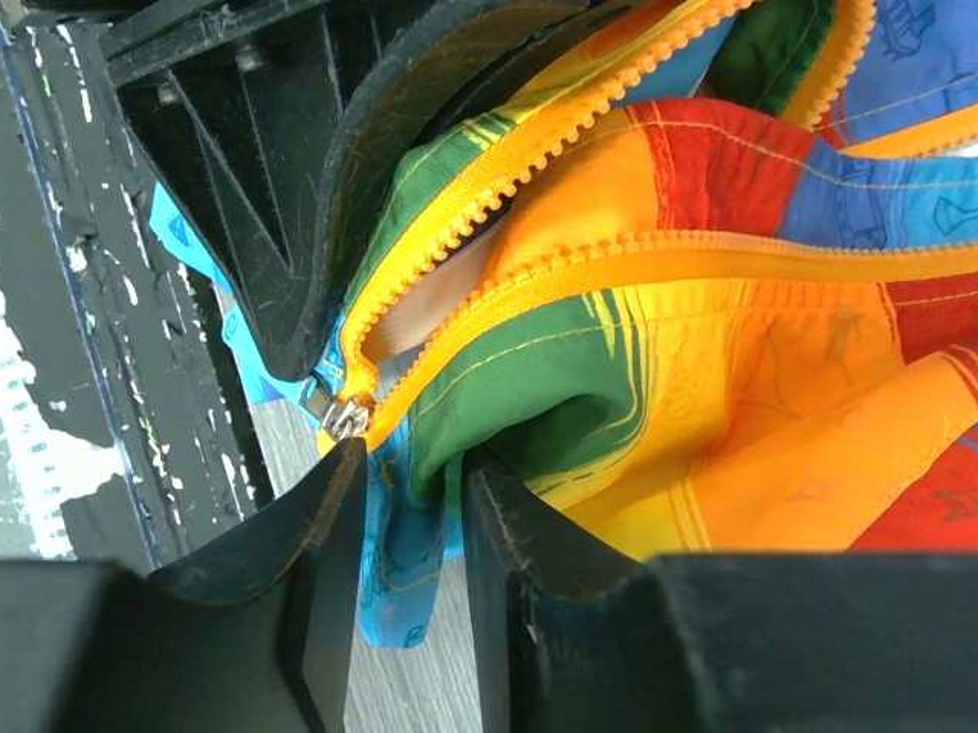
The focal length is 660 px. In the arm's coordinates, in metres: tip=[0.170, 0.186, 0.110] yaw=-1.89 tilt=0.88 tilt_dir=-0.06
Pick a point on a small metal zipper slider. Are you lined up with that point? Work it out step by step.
Small metal zipper slider: at (343, 419)
Going straight down, the gripper lands at: (409, 454)
Error right in the image: about -0.019 m
Error up in the image: about 0.006 m
Image right, in the arm's axes = (cos(yaw), sin(yaw)) = (cos(-1.89), sin(-1.89)) = (-0.314, -0.949)
Image up, in the arm's axes = (-sin(yaw), cos(yaw)) = (0.949, -0.314)
Move = error right * image right + error up * image up = -0.019 * (-0.314, -0.949) + 0.006 * (0.949, -0.314) = (0.012, 0.016) m
Target = tip + move = (0.170, 0.186) + (0.012, 0.016) = (0.182, 0.202) m
Length of the move = sqrt(0.012^2 + 0.016^2) = 0.02000 m
Lined up (within 0.02 m)? 0.02000 >= 0.02, so no
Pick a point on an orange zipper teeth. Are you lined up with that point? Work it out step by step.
Orange zipper teeth: at (662, 46)
Going straight down, the gripper lands at: (409, 454)
Error right in the image: about 0.052 m
Error up in the image: about 0.074 m
Image right, in the arm's axes = (cos(yaw), sin(yaw)) = (cos(-1.89), sin(-1.89)) = (-0.314, -0.949)
Image up, in the arm's axes = (-sin(yaw), cos(yaw)) = (0.949, -0.314)
Move = error right * image right + error up * image up = 0.052 * (-0.314, -0.949) + 0.074 * (0.949, -0.314) = (0.054, -0.073) m
Target = tip + move = (0.170, 0.186) + (0.054, -0.073) = (0.224, 0.113) m
Length of the move = sqrt(0.054^2 + (-0.073)^2) = 0.091 m
Lined up (within 0.02 m)? 0.091 >= 0.02, so no
